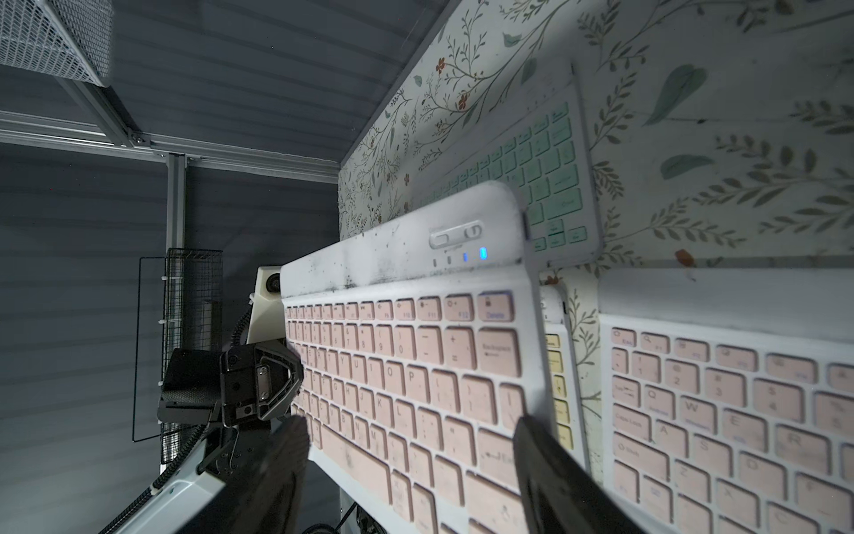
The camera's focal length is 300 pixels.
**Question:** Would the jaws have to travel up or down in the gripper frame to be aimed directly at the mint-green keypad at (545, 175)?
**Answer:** Up.

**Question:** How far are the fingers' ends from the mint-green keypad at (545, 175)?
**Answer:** 20.9 cm.

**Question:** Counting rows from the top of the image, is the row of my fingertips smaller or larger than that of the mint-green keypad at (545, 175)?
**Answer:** Larger.

